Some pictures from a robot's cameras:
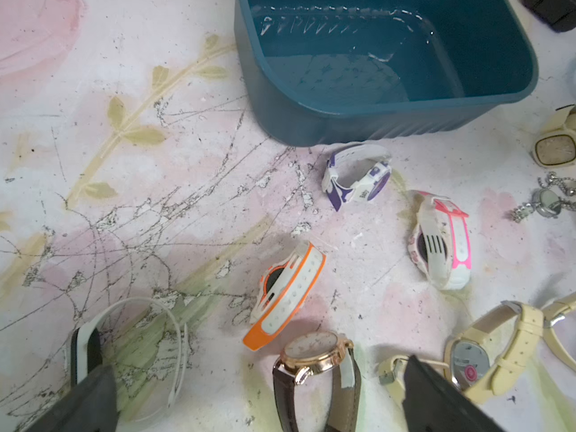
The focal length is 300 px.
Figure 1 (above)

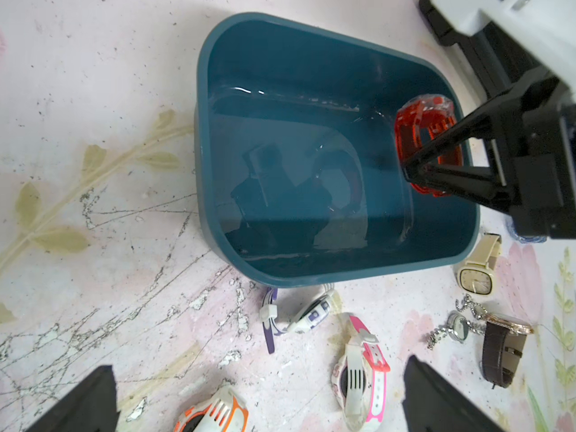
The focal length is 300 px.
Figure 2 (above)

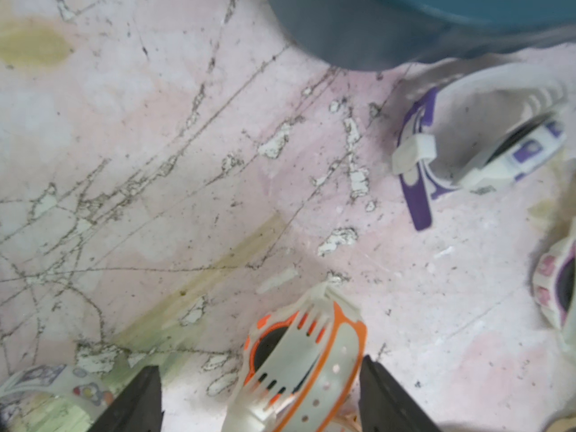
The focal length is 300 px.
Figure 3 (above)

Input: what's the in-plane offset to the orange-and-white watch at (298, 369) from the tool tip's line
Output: 1.2 centimetres right and 0.1 centimetres up
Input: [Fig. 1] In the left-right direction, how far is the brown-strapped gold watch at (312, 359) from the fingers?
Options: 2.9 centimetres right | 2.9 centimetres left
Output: 2.9 centimetres right
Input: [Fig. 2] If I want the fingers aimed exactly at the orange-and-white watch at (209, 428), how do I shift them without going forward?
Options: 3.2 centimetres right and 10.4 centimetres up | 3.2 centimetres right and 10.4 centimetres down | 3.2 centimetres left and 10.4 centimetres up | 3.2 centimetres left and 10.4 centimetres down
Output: 3.2 centimetres left and 10.4 centimetres down
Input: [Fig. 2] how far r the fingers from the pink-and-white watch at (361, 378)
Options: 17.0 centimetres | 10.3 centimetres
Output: 17.0 centimetres
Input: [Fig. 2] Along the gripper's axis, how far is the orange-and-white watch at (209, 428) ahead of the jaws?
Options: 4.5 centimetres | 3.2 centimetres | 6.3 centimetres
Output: 4.5 centimetres
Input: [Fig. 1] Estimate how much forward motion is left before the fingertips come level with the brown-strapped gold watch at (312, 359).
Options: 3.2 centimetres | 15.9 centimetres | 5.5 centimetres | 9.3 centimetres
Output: 5.5 centimetres
